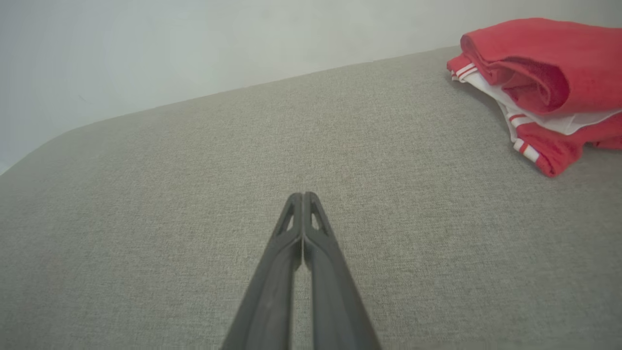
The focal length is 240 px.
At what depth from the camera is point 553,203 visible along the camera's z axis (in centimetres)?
14.6

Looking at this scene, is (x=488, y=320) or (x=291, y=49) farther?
(x=291, y=49)

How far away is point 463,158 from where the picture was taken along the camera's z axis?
0.599 feet

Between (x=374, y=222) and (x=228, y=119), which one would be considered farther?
(x=228, y=119)

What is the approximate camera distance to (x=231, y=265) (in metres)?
0.166

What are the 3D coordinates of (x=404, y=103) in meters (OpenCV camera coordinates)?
(0.097, -0.093, 0.248)

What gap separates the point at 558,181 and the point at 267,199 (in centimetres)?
20.8

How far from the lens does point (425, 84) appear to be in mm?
271

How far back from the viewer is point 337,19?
1.571 ft

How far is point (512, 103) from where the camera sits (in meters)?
0.192

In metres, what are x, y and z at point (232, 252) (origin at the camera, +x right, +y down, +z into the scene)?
(-0.057, 0.043, 0.172)

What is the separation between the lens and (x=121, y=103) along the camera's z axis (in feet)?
2.038

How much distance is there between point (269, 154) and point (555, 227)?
218 millimetres

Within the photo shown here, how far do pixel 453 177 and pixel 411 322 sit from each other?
10.6 centimetres

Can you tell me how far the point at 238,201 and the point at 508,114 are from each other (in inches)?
9.06

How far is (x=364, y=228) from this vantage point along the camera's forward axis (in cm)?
16.3

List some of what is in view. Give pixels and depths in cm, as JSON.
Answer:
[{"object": "garment", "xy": [534, 62], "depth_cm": 16.0}]

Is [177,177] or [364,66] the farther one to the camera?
[364,66]
